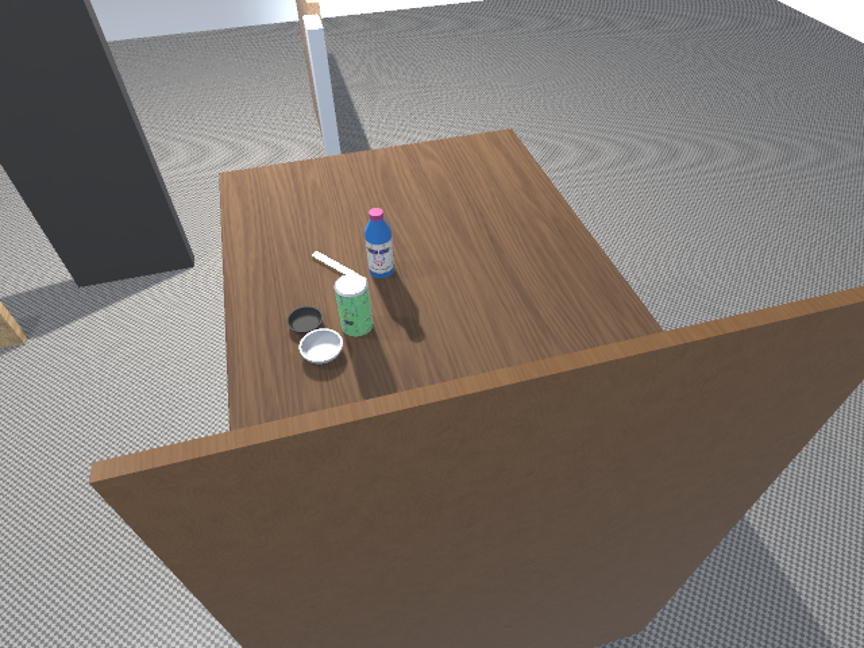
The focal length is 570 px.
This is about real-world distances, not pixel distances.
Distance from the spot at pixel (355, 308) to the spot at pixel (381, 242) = 19 centimeters
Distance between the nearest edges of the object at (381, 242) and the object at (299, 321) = 16 centimeters
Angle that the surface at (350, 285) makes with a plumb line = 90 deg
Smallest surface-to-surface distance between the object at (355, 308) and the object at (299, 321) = 4 centimeters
